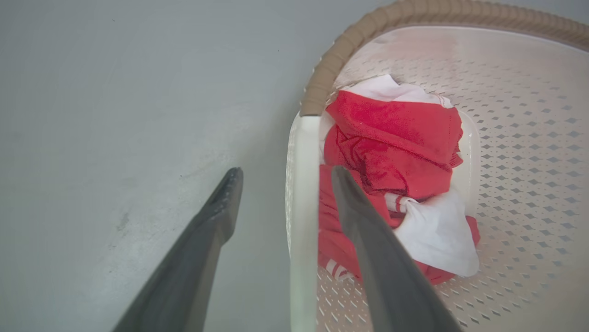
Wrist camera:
Question: Point 275,173 or the red garment @ 391,138, farther from camera?
Answer: Point 275,173.

Question: How far is point 430,147 from where the picture was taken?
Answer: Approx. 226 millimeters.

Question: Work out how far point 46,81 is from the camera's viewpoint.
Answer: Approx. 242 millimeters.

Question: What's the depth to point 314,33?
Answer: Approx. 278 millimeters.

Question: I'd like the distance from the camera to point 422,103.
Answer: Approx. 232 millimeters.

Question: What's the distance from my viewpoint to point 517,163?
Answer: Approx. 258 millimeters.

Question: Work out how far point 112,210 is from the camera's viewpoint.
Answer: Approx. 259 millimeters.

